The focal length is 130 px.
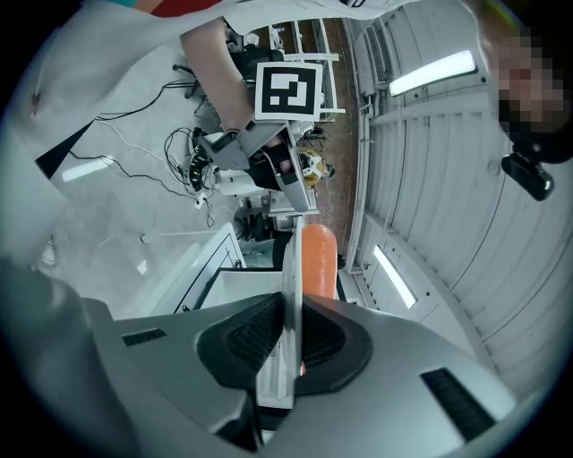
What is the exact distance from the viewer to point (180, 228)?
1147mm

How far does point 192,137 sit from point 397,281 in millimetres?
3158

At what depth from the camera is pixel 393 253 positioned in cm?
207.6

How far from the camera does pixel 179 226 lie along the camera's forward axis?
113.4 centimetres

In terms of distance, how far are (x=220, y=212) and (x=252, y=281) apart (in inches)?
68.69

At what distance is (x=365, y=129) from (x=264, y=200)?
96.34 inches

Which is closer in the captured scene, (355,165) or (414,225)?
(414,225)

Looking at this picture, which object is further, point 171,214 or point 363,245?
point 363,245

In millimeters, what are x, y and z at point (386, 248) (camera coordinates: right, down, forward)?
(1922, 404, 2297)

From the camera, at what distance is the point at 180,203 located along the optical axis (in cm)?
115.4

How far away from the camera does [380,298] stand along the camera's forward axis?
8.034ft

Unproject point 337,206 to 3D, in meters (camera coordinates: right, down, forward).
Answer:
(1.146, -0.492, 2.978)

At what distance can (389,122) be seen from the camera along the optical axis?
1653 mm

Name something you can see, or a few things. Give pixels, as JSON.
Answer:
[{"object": "carrot", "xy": [320, 260]}, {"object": "plate", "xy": [291, 296]}]

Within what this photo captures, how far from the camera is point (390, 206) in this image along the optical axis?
189.9 cm

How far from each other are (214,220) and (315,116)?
1.93 meters

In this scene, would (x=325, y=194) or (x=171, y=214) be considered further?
(x=325, y=194)

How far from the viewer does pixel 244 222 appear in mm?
2760
